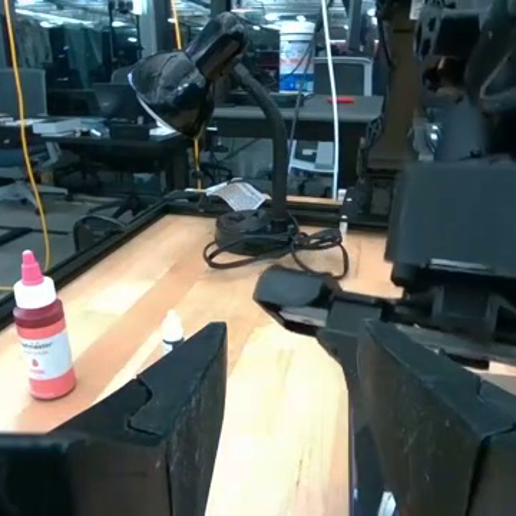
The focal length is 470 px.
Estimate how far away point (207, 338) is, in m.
0.092
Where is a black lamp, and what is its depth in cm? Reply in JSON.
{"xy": [175, 76], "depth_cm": 60.9}
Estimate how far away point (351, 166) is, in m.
1.034
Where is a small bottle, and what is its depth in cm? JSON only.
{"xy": [39, 317], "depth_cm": 33.9}
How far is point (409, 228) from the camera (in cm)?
15.6
